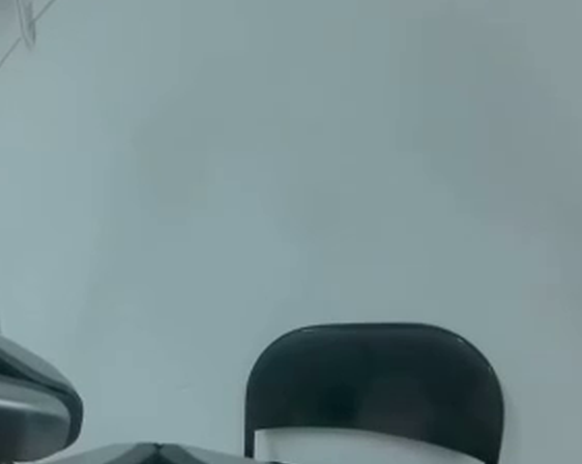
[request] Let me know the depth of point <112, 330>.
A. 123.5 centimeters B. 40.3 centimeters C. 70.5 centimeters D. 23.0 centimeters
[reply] C. 70.5 centimeters
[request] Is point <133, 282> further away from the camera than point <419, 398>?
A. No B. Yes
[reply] B. Yes
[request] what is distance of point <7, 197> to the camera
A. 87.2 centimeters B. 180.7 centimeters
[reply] A. 87.2 centimeters
